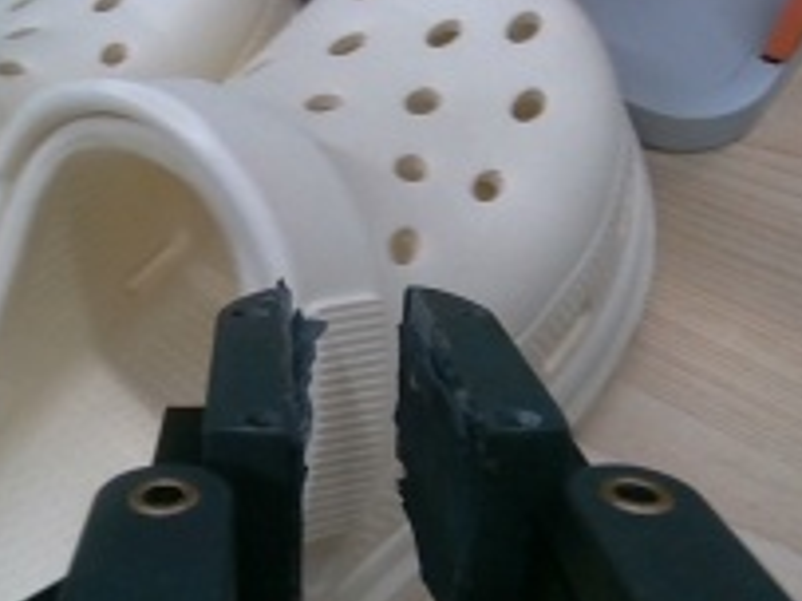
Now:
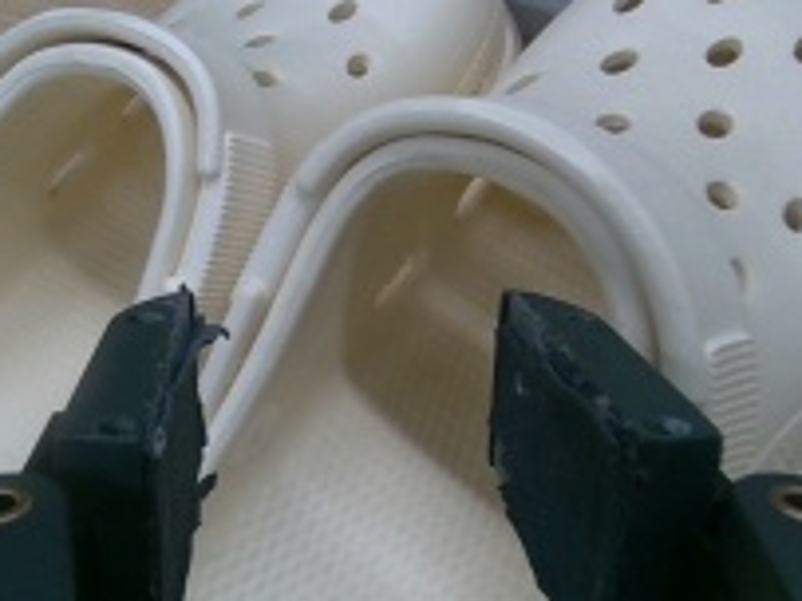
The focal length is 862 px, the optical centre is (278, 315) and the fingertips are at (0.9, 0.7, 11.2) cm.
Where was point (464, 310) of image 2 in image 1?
[225, 289]
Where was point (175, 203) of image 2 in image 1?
out of view
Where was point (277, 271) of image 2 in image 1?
out of view
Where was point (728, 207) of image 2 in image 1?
[417, 179]
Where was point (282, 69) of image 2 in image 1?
[35, 59]
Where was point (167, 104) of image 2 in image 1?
out of view
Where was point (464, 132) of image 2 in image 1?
[117, 112]
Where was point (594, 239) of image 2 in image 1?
[219, 209]
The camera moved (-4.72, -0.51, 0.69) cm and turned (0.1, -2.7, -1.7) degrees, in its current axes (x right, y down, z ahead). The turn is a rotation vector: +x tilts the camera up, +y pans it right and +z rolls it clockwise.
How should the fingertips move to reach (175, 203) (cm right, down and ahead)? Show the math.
Match in image 1: out of view, so can't triangulate
Estimated depth ~ 16.6 cm
Right of the camera = (x - centre x) * depth / focal length = (175 - 278) * 16.6 / 862 = -2.0 cm
Down from the camera = (y - centre y) * depth / focal length = (203 - 315) * 16.6 / 862 = -2.2 cm
From the fingertips = (right, down, depth) - fingertips = (-2.0, -2.2, 16.6) - (0.9, 0.7, 11.2) = (-2.9, -2.9, 5.4) cm
Between the fingers? no
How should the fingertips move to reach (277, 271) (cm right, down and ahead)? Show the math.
Match in image 1: out of view, so can't triangulate
Estimated depth ~ 15.7 cm
Right of the camera = (x - centre x) * depth / focal length = (277 - 278) * 15.7 / 862 = 0.0 cm
Down from the camera = (y - centre y) * depth / focal length = (271 - 315) * 15.7 / 862 = -0.8 cm
From the fingertips = (right, down, depth) - fingertips = (0.0, -0.8, 15.7) - (0.9, 0.7, 11.2) = (-0.9, -1.5, 4.5) cm
Between the fingers? no
